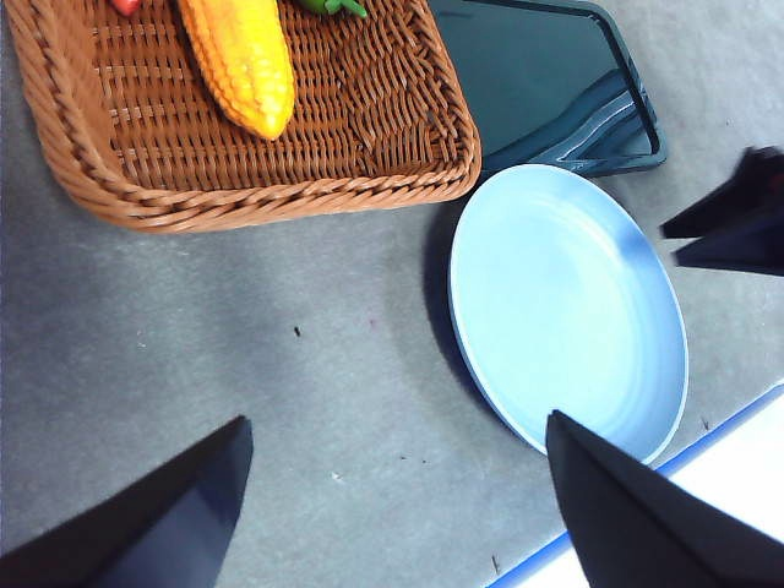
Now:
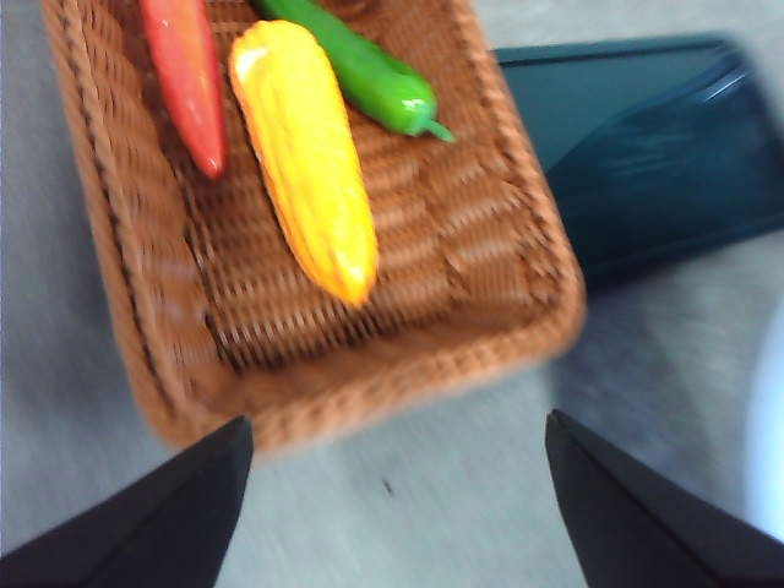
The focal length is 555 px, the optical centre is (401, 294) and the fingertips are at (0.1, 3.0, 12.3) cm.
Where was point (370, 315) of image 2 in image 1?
[284, 171]
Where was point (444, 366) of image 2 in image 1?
[361, 193]
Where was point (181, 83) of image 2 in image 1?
out of view
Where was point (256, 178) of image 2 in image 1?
[172, 28]
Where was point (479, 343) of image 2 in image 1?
[393, 179]
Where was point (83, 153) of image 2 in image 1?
out of view
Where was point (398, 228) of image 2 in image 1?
[312, 102]
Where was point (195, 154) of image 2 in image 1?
out of view
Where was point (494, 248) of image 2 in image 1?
[401, 118]
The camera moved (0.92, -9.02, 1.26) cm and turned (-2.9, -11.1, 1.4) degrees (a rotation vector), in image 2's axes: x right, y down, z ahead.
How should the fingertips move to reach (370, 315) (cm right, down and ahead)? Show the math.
In image 1: (284, 171)
Lens distortion: small
With the camera's turn undone = (284, 171) rotated by (2.9, 11.1, -1.4) degrees = (389, 146)
Shift in y = 146 - 315 = -169 px
Pixels from centre = 146 - 294 = -148 px
Depth = (focal length * move down - pixels from centre * move ahead) / shift = (555 * (-9.02) - (-148) * 1.26) / (-169) = (-5006.1 - (-186.48)) / (-169) = -4819.62 / (-169) = 28.5 cm
Right of the camera = (x - centre x) * depth / focal length = (370 - 401) * 28.5 / 555 = -1.6 cm
Down from the camera = (y - centre y) * depth / focal length = (315 - 294) * 28.5 / 555 = 1.1 cm
Offset = (right, down, depth) - fingertips = (-1.6, 1.1, 28.5) - (0.1, 3.0, 12.3) = (-1.7, -1.9, 16.2) cm
Between the fingers? no
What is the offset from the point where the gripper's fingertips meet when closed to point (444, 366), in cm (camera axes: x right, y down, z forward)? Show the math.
In image 1: (361, 193)
Lens distortion: small
With the camera's turn undone = (361, 193) rotated by (2.9, 11.1, -1.4) degrees = (466, 163)
Shift in y = 163 - 366 = -203 px
Pixels from centre = 163 - 294 = -131 px
Depth = (focal length * move down - pixels from centre * move ahead) / shift = (555 * (-9.02) - (-131) * 1.26) / (-203) = (-5006.1 - (-165.06)) / (-203) = -4841.04 / (-203) = 23.8 cm
Right of the camera = (x - centre x) * depth / focal length = (444 - 401) * 23.8 / 555 = 1.8 cm
Down from the camera = (y - centre y) * depth / focal length = (366 - 294) * 23.8 / 555 = 3.1 cm
Offset = (right, down, depth) - fingertips = (1.8, 3.1, 23.8) - (0.1, 3.0, 12.3) = (1.7, 0.1, 11.5) cm
Between the fingers? no
